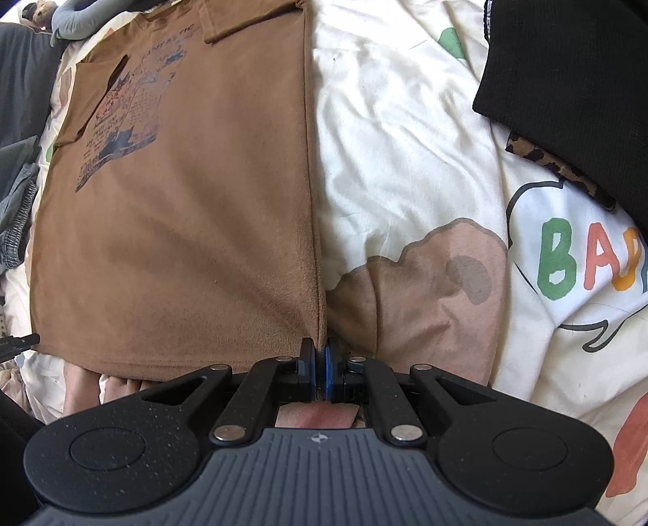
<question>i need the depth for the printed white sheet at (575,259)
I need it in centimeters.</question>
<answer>13.7 centimeters.</answer>
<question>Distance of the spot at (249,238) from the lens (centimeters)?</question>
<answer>21.5 centimeters.</answer>
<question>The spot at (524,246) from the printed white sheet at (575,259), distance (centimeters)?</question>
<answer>3.9 centimeters.</answer>
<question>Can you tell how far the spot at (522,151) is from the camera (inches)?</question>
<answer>5.9 inches.</answer>
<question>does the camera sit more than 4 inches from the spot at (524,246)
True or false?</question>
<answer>True.</answer>
